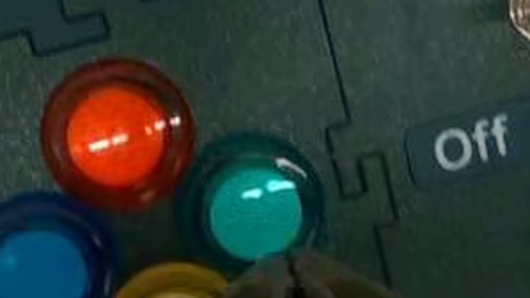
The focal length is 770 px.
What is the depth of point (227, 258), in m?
0.17
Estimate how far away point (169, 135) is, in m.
0.16
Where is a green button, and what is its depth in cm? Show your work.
Location: (254, 199)
Edges: (208, 213), (303, 213)
Size in pixels = 303 - 208 = 95 px
Physical size ≈ 2.0 cm
Depth = focal length · physical size / size in pixels = 770 · 2.0 / 95 = 16.2 cm
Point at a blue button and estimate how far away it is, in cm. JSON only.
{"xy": [39, 268], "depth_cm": 16.0}
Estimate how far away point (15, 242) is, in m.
0.16
